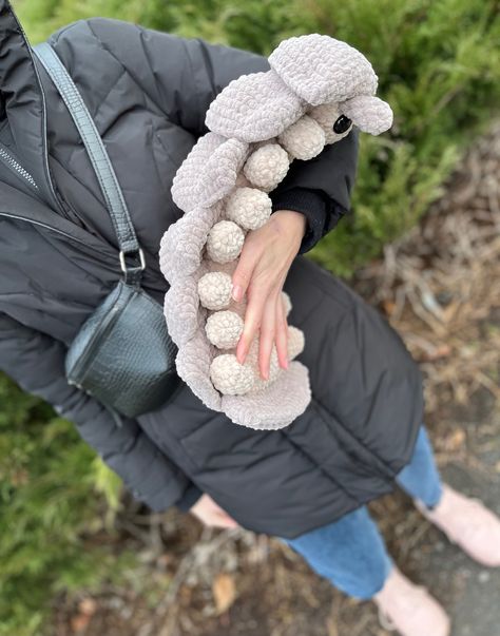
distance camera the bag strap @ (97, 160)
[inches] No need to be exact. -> 41 inches.
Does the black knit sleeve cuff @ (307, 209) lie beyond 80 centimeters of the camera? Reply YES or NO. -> YES.
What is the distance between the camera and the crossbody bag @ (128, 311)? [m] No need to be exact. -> 1.08 meters.
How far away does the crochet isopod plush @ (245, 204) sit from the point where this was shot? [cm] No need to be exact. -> 96 centimeters.
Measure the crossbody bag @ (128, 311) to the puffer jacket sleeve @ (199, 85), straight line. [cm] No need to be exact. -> 28 centimeters.
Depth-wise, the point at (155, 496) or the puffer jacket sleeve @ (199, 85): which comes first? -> The puffer jacket sleeve @ (199, 85).
